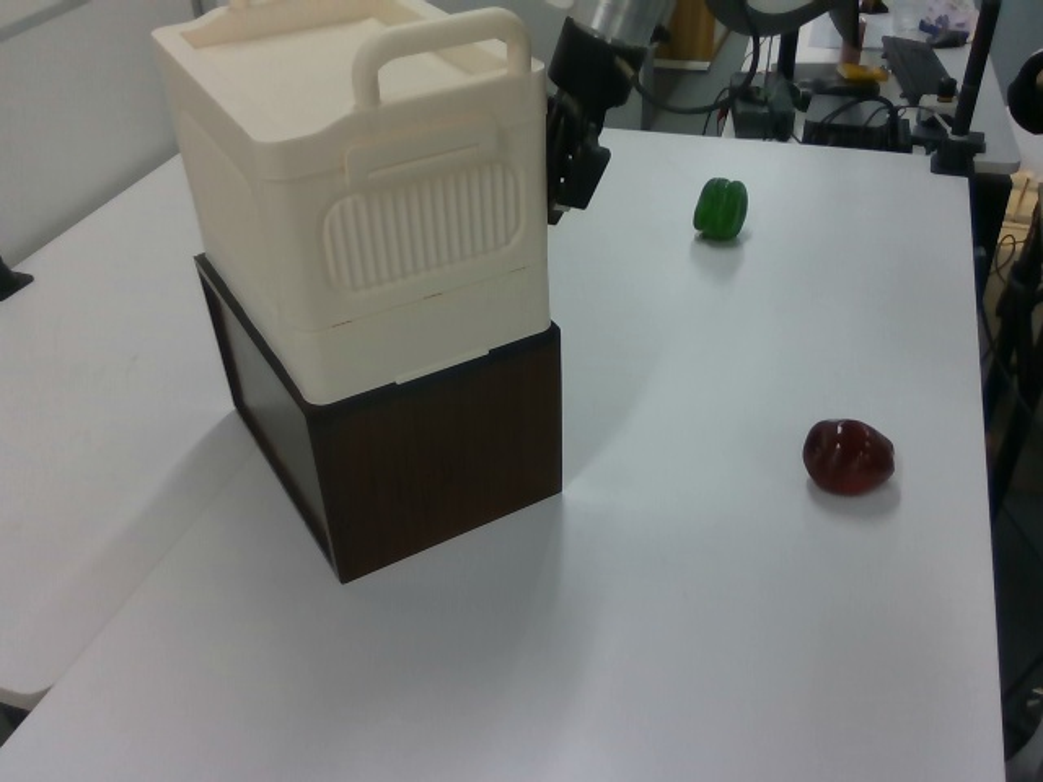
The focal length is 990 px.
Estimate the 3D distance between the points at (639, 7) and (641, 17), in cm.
0.8
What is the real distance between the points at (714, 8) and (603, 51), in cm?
11.7
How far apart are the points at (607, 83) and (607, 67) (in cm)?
1.4
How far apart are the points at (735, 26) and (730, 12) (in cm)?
1.5
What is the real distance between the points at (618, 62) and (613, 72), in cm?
0.9
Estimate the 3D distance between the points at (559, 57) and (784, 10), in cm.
20.8
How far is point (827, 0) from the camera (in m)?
0.704
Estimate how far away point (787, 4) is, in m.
0.698
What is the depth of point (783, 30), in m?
0.721
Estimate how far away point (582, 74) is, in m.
0.828
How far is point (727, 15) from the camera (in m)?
0.720
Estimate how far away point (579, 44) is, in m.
0.821
